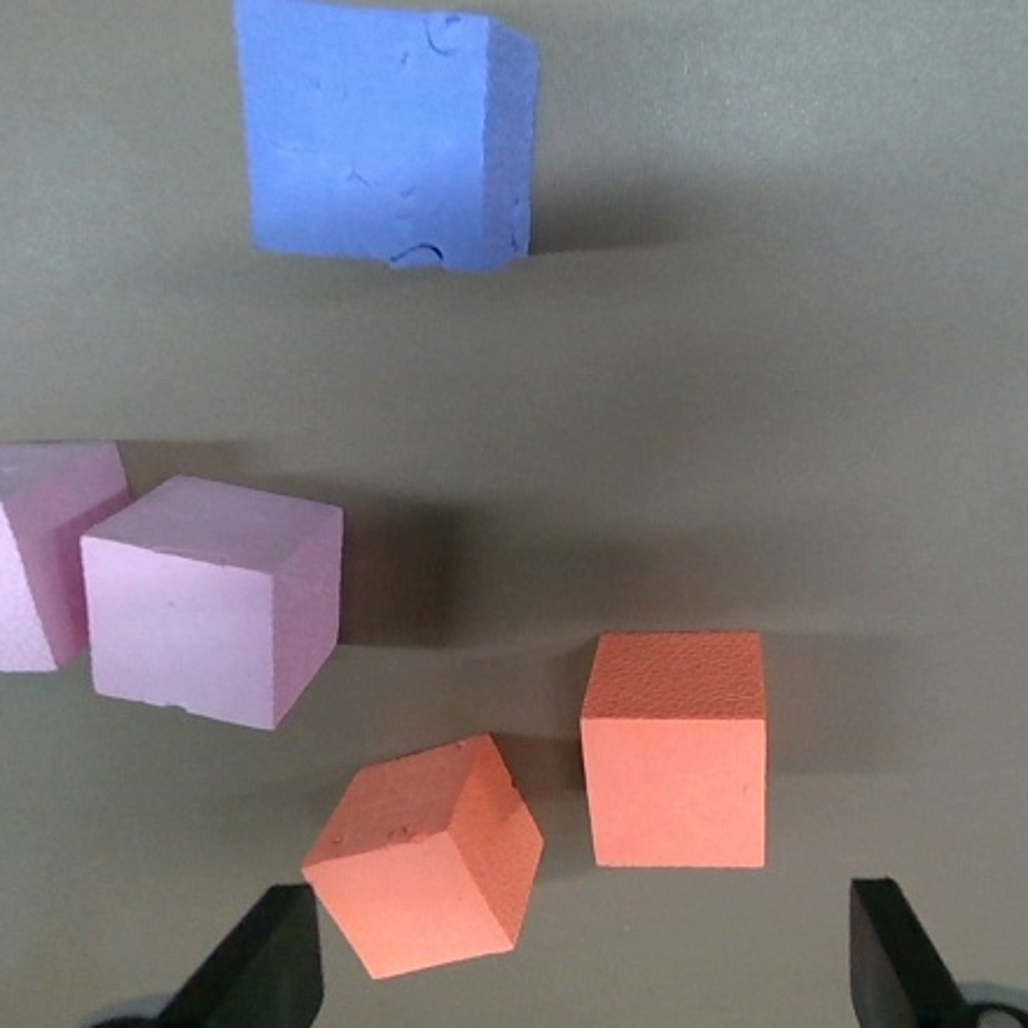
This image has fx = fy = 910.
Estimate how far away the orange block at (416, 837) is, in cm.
35.1
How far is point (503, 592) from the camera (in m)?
0.34
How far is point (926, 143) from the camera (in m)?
0.27
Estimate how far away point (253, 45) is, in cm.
21.6
